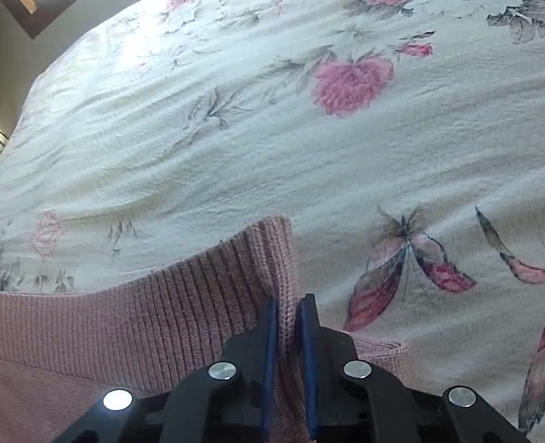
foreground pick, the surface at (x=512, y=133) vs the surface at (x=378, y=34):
surface at (x=512, y=133)
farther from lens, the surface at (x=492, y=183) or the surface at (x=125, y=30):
surface at (x=125, y=30)
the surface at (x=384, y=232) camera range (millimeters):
211
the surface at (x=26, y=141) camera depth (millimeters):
612
